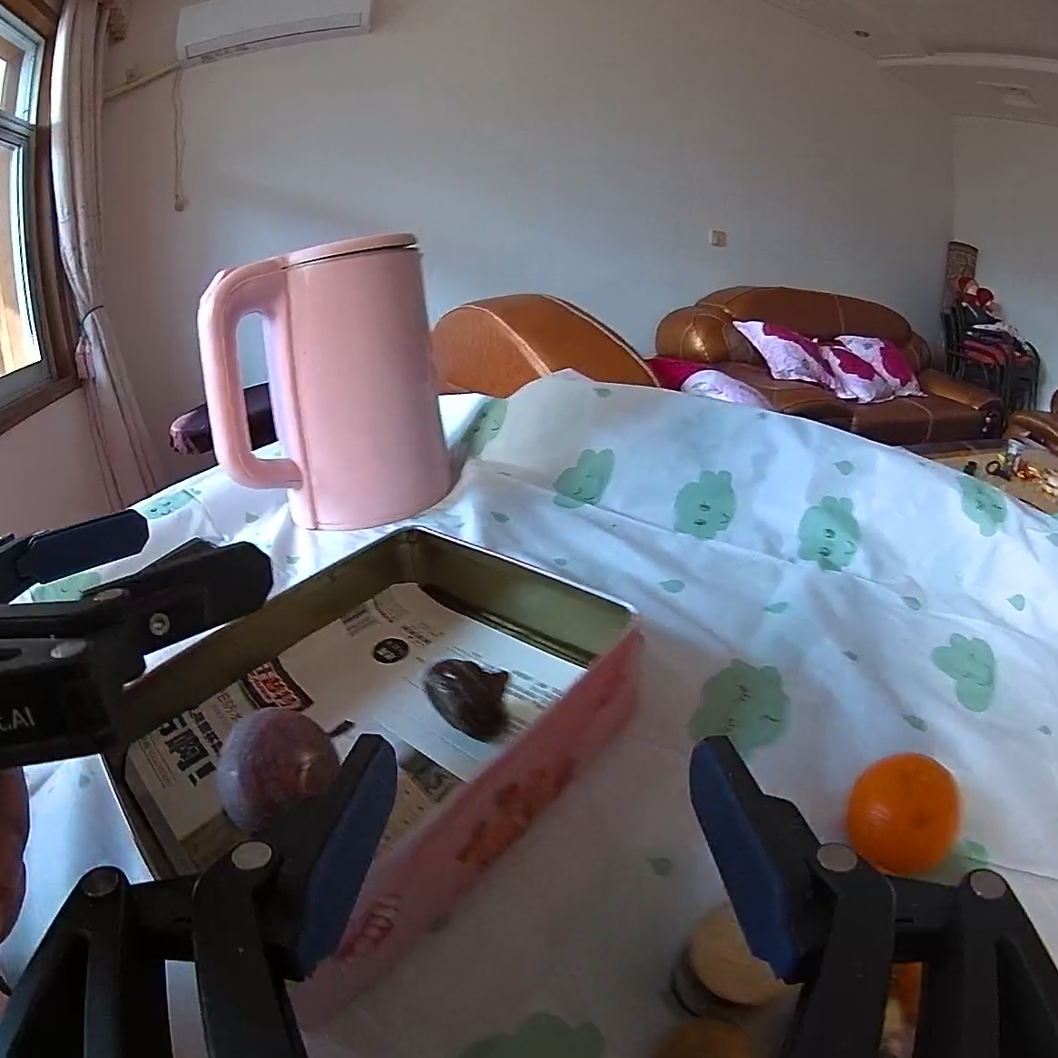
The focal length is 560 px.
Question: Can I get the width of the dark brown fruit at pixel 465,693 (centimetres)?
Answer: ~3.6 cm

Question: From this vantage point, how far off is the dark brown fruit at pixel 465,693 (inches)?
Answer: ~8.8 in

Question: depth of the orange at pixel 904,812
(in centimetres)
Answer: ~14.8 cm

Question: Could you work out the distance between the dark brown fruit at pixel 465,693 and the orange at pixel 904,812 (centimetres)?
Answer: ~17.3 cm

